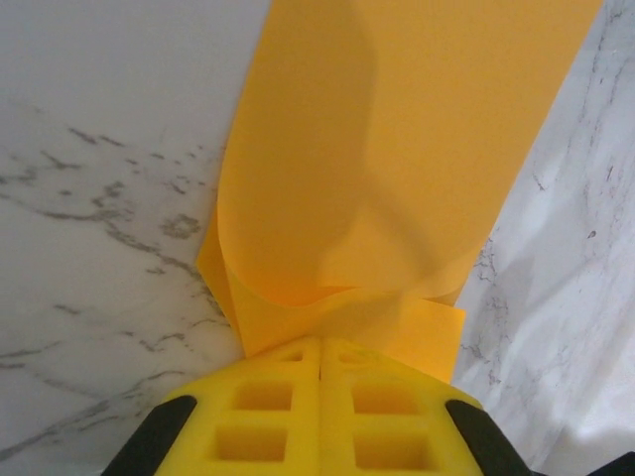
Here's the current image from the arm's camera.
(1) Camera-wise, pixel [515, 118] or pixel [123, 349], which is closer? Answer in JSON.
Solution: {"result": "pixel [123, 349]"}
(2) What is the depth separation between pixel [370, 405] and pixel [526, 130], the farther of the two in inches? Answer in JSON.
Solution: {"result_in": 2.1}
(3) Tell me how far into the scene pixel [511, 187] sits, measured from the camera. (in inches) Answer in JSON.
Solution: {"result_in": 5.2}
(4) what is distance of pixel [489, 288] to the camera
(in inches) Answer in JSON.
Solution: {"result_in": 6.0}
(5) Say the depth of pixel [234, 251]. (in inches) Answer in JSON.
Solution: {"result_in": 2.7}
